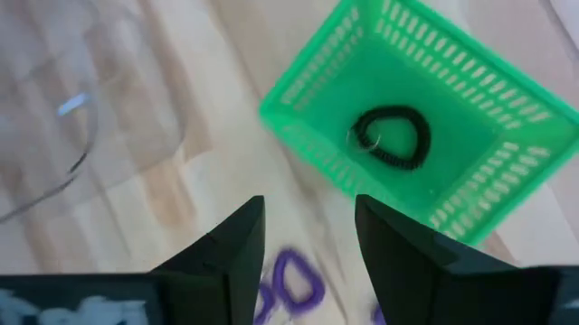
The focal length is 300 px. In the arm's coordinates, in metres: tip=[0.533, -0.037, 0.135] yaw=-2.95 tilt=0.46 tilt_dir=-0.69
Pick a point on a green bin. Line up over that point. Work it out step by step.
Green bin: pixel (461, 140)
Where the gripper would land: (342, 189)
Offset right in the image ≈ 0.080 m
Offset up in the image ≈ 0.032 m
Image right, in the arm's axes = (cos(yaw), sin(yaw)) = (cos(-2.95), sin(-2.95)) = (-0.982, -0.190)
Image up, in the arm's axes = (-sin(yaw), cos(yaw)) = (0.190, -0.982)
Move = offset right × image right + offset up × image up = 0.080 × (-0.982, -0.190) + 0.032 × (0.190, -0.982) = (-0.072, -0.047) m
Target = tip + move = (0.533, -0.037) + (-0.072, -0.047) = (0.461, -0.084) m
Length of the move = √((-0.072)² + (-0.047)²) = 0.086 m
Lined up to begin with (within 0.02 m)? 0.086 ≥ 0.02, so no
